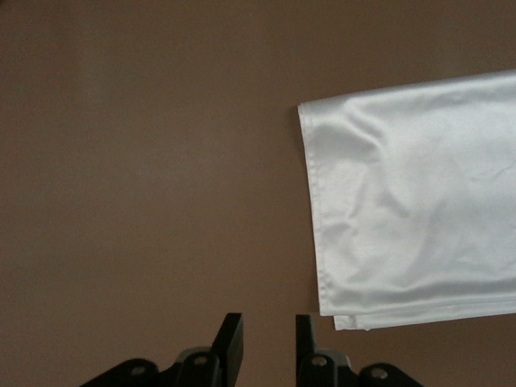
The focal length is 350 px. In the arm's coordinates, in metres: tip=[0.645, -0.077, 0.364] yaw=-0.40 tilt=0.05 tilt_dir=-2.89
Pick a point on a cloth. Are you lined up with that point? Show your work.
Cloth: pixel (441, 181)
Spot straight below the gripper: (293, 225)
Gap right in the picture ≈ 0.219 m
Gap up in the picture ≈ 0.062 m
Picture right, in the arm's axes = (cos(yaw), sin(yaw)) = (cos(-0.40), sin(-0.40)) = (0.921, -0.389)
Picture up, in the arm's axes = (-sin(yaw), cos(yaw)) = (0.389, 0.921)
Move = gap right × picture right + gap up × picture up = 0.219 × (0.921, -0.389) + 0.062 × (0.389, 0.921) = (0.226, -0.028) m
Target = tip + move = (0.645, -0.077) + (0.226, -0.028) = (0.871, -0.105) m
Length of the move = √(0.226² + (-0.028)²) = 0.228 m
Lined up (within 0.02 m)? 0.228 ≥ 0.02, so no
